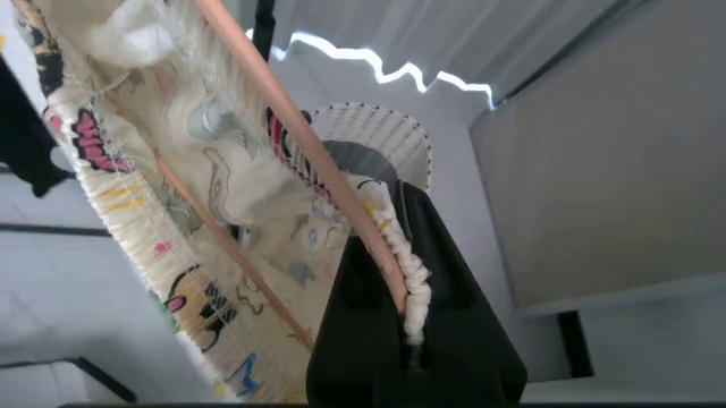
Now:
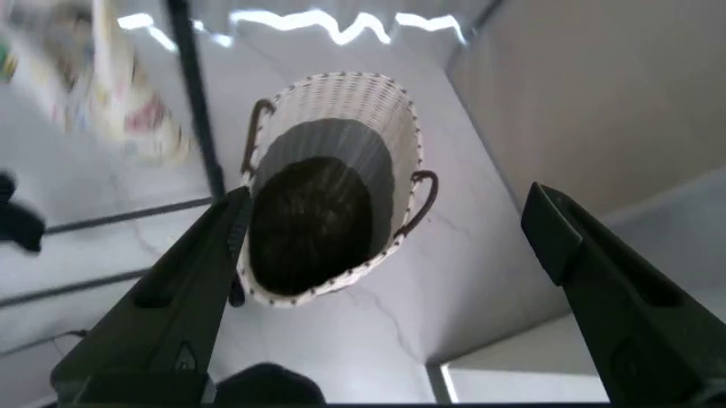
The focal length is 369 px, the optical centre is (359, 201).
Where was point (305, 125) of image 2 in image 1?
[333, 142]
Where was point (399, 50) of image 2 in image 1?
[433, 101]
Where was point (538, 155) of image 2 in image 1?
[535, 226]
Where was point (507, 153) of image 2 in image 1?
[508, 217]
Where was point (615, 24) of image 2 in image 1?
[626, 126]
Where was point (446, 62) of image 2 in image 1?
[471, 123]
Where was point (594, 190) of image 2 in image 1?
[580, 270]
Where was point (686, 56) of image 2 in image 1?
[681, 168]
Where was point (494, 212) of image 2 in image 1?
[483, 268]
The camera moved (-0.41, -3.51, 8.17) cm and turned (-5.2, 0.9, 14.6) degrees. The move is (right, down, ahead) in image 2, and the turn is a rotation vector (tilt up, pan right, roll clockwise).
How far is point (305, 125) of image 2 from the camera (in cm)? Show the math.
Same point in image 1: (333, 142)
Lens distortion: small
Without the rotation = (333, 142) rotated by (5.2, -0.9, -14.6) degrees = (308, 117)
Disparity in y = 117 - 125 = -8 px, too small to triangulate
Estimated depth: about 83.6 cm
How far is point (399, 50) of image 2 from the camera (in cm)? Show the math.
Same point in image 1: (433, 101)
Lens distortion: small
Without the rotation = (433, 101) rotated by (5.2, -0.9, -14.6) degrees = (397, 49)
Disparity in x = 397 - 399 = -2 px, too small to triangulate
Estimated depth: about 146.6 cm
